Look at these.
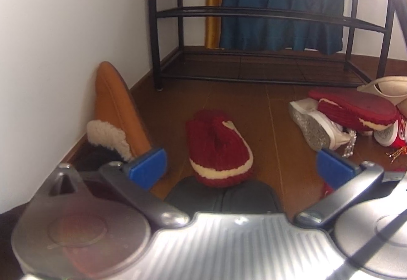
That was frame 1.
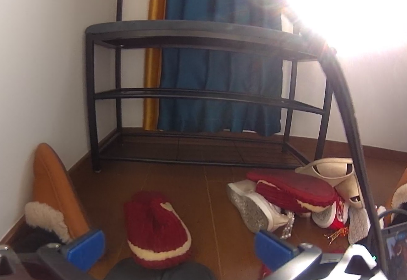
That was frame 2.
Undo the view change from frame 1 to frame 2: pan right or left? left
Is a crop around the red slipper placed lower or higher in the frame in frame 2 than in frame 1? lower
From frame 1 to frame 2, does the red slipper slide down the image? yes
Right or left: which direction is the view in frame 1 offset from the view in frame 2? left
